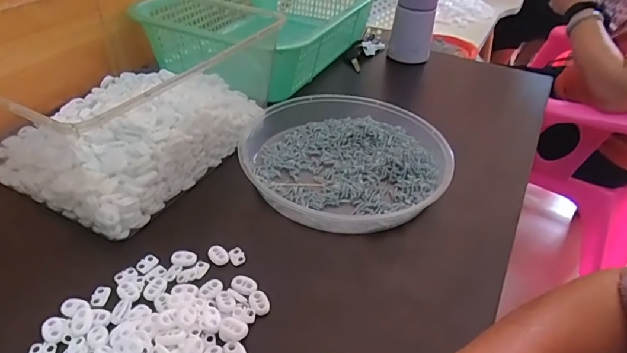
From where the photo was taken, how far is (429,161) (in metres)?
0.517

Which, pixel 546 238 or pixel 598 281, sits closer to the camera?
pixel 598 281

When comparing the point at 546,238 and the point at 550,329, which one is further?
the point at 546,238

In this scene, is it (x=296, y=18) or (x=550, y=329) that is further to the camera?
(x=296, y=18)

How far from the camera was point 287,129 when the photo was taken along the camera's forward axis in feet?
1.903

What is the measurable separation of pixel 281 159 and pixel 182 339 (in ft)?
0.828

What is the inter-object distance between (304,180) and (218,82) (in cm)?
19.0

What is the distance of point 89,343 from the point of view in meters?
0.326

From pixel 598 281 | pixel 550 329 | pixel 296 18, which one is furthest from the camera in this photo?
pixel 296 18

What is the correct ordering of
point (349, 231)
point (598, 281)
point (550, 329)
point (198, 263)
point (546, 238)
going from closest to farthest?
point (550, 329) → point (598, 281) → point (198, 263) → point (349, 231) → point (546, 238)

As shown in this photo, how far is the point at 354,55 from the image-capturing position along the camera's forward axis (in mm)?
781

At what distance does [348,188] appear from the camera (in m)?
0.485

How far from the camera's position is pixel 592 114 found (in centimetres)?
91.5

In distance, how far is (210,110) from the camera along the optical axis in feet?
1.514

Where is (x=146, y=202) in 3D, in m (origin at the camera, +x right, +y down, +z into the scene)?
(-0.161, 0.025, 0.420)

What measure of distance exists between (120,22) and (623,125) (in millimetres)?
963

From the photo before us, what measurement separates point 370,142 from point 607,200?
2.998 ft

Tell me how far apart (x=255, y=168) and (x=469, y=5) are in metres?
1.124

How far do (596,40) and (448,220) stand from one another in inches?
29.34

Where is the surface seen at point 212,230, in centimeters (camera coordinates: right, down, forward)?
(-10.0, 5.3, 43.4)

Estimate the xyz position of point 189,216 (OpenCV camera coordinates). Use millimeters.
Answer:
(-128, 41, 451)

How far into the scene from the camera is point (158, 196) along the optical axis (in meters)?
0.435

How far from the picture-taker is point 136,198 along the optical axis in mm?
404
